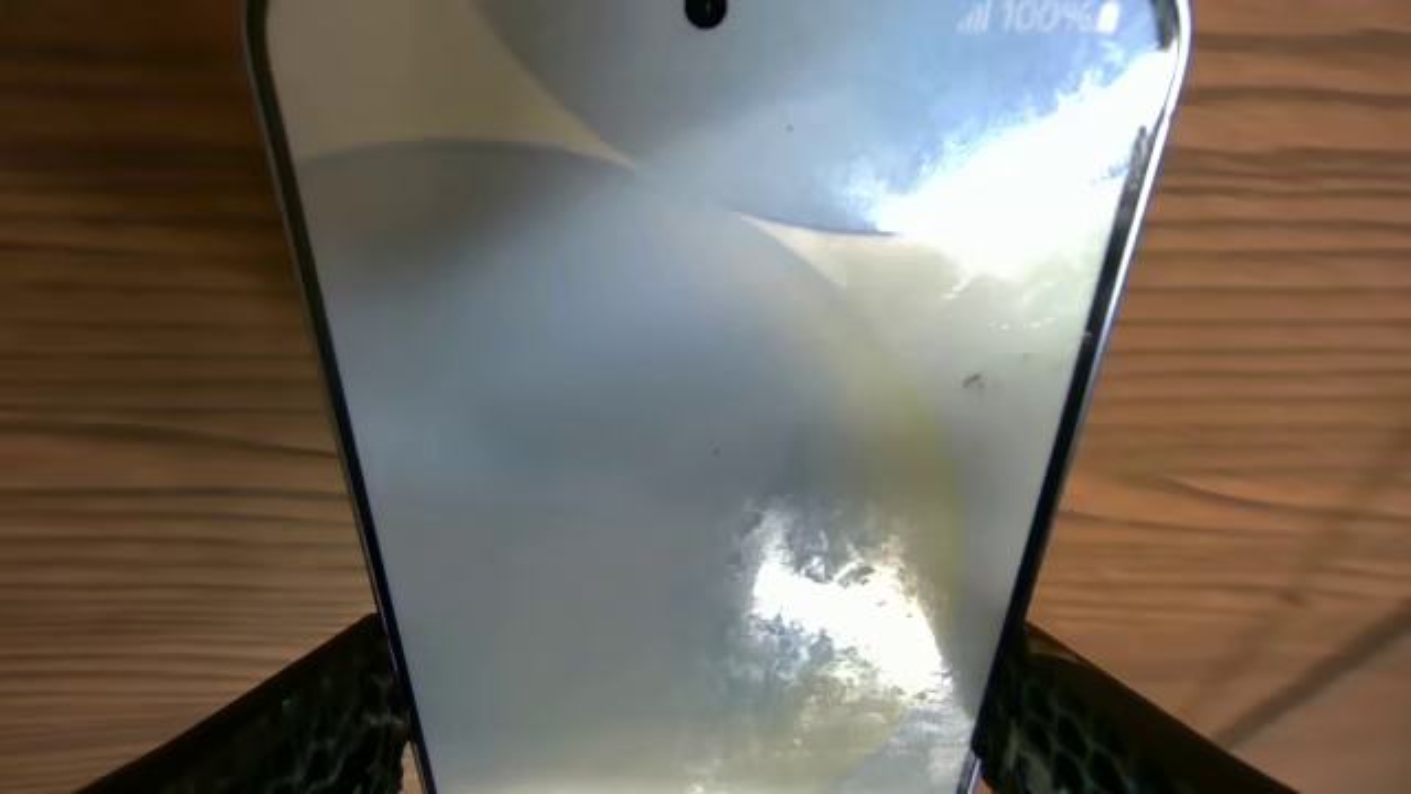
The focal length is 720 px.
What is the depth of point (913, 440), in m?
0.073
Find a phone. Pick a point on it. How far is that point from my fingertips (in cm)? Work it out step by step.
Where the fingertips would meet: at (700, 652), depth ~ 9.5 cm
Phone: at (713, 239), depth ~ 6.4 cm
Forward = object depth - fingertip depth = 6.4 - 9.5 = -3.1 cm
Right of the fingertips ~ 0.1 cm
Down from the fingertips ~ -4.8 cm
Straight-line distance = sqrt(forward**2 + right**2 + down**2) = sqrt((-3.1)**2 + 0.1**2 + (-4.8)**2) = 5.7 cm
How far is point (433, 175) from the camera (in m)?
0.062
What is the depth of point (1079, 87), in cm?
5.9
